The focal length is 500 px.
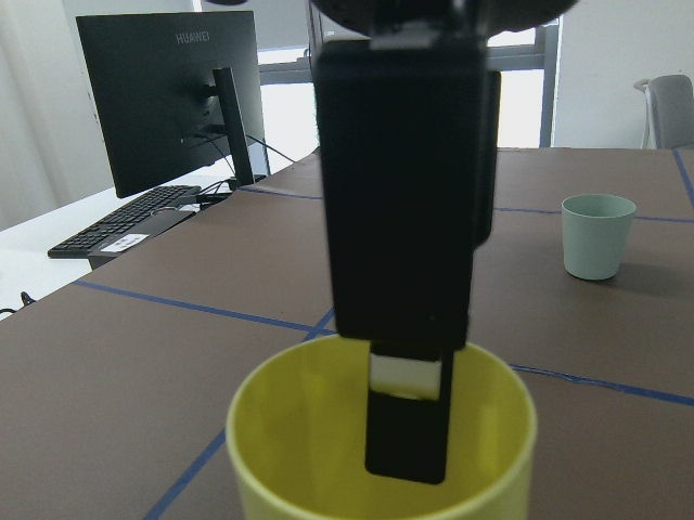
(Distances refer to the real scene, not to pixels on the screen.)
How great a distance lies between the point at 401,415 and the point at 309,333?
1.441 ft

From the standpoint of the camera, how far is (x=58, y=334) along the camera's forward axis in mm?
591

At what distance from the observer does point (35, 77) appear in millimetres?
2090

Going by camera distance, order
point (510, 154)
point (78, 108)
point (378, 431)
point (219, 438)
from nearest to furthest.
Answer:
point (378, 431), point (219, 438), point (510, 154), point (78, 108)

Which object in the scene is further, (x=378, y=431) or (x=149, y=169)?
(x=149, y=169)

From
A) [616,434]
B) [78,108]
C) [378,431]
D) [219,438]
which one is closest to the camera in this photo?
[378,431]

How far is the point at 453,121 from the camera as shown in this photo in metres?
0.078

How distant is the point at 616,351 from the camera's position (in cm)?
46.7

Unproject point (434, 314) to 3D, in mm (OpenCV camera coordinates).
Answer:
(16, 10, 92)

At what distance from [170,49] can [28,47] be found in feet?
4.846

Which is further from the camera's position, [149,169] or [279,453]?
[149,169]

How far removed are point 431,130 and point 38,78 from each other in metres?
2.508

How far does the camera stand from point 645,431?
0.380 metres

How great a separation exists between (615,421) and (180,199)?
103.3cm

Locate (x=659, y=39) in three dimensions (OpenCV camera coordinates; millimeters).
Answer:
(1173, -836, 1876)

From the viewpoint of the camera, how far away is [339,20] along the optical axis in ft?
0.486

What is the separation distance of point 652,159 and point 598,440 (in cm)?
78.4

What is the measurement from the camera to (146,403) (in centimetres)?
46.4

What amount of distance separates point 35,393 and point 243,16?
3.320 ft

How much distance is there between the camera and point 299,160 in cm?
120.5

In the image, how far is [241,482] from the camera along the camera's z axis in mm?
112

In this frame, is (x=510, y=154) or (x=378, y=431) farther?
(x=510, y=154)

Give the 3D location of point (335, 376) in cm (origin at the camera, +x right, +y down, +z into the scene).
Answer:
(-0.4, 3.5, 15.5)
